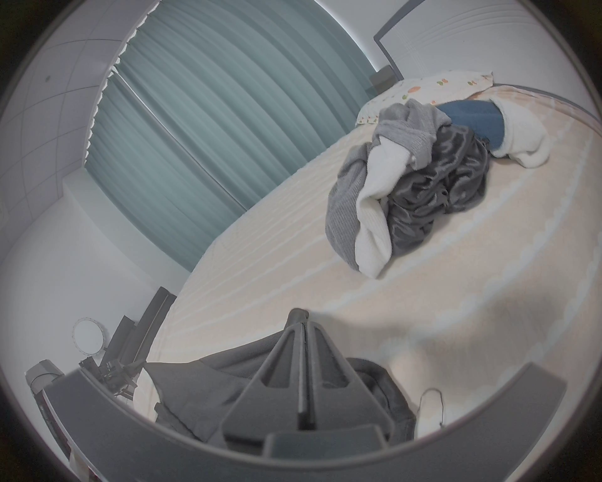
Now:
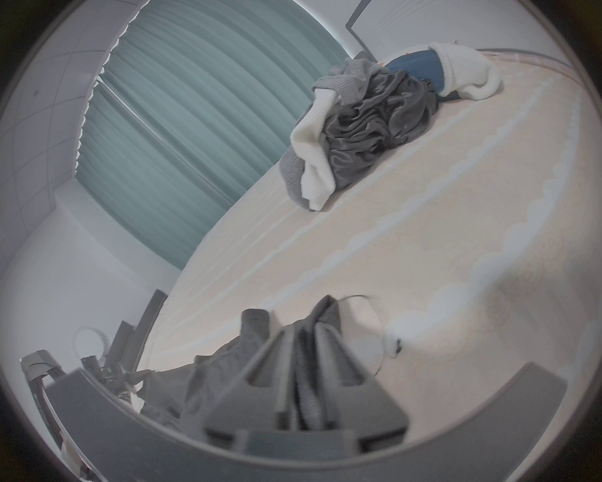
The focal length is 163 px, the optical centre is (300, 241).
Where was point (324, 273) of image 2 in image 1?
[382, 357]
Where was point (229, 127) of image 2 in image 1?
[246, 131]
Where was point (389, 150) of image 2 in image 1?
[443, 215]
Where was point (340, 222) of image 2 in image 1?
[397, 301]
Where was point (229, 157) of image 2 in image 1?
[243, 162]
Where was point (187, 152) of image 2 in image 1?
[201, 154]
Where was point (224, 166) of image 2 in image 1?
[238, 171]
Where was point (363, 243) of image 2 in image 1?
[421, 336]
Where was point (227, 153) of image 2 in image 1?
[241, 158]
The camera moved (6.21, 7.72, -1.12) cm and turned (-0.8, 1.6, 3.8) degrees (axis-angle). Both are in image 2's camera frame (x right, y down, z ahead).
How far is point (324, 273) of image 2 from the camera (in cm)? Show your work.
Match in image 1: (382, 357)
Lens distortion: too large to triangulate
Estimated depth ≈ 14.3 cm
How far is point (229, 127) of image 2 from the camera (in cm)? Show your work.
Match in image 1: (246, 131)
Lens distortion: too large to triangulate
Estimated depth ≈ 119.3 cm
